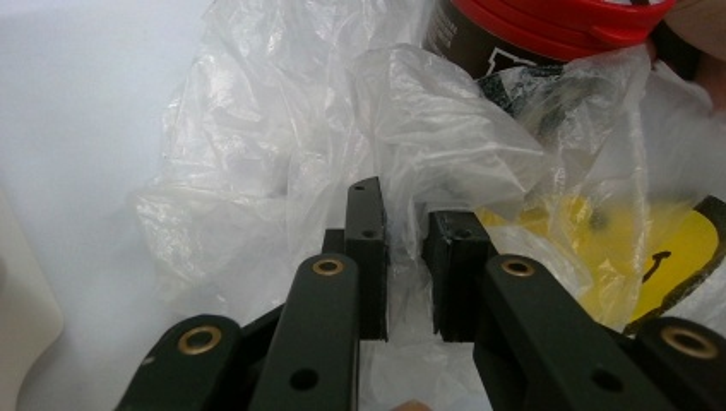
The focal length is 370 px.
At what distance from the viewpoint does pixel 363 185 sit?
0.329 ft

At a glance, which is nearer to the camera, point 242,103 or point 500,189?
point 500,189

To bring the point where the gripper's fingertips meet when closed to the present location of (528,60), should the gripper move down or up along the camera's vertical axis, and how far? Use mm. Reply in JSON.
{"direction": "up", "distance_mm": 44}

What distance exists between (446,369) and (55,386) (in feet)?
0.32

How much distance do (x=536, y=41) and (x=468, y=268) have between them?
0.06 m

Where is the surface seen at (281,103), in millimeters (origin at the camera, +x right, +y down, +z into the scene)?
(-32, -40, 148)

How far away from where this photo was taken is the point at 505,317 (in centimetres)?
6.5

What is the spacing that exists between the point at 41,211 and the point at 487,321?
0.14 m

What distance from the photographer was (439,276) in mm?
84

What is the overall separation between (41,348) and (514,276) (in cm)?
11.7

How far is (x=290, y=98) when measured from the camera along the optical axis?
148 mm

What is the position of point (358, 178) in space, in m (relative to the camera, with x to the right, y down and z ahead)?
(-0.001, -0.007, 0.105)

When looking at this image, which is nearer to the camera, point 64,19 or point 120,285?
point 120,285

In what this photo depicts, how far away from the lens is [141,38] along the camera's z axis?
17.1cm

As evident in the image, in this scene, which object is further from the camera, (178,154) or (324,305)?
(178,154)

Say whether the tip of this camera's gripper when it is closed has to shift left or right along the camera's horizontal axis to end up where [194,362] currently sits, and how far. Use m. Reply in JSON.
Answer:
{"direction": "left", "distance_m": 0.035}

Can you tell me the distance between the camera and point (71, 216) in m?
0.12

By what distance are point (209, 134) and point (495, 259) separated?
11.5 centimetres

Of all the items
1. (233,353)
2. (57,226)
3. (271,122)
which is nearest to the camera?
(233,353)

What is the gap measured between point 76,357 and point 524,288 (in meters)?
0.11

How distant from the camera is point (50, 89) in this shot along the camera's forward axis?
144 mm

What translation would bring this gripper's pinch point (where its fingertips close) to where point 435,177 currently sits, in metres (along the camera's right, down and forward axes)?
(0.007, -0.013, -0.022)

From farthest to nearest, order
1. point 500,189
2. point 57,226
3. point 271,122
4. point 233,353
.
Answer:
1. point 271,122
2. point 57,226
3. point 500,189
4. point 233,353

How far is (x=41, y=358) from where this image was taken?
9.5 centimetres

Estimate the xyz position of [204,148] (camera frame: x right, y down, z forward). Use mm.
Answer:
(-59, -21, 138)

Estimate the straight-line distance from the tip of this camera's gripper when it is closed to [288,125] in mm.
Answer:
60

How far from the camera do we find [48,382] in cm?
9.3
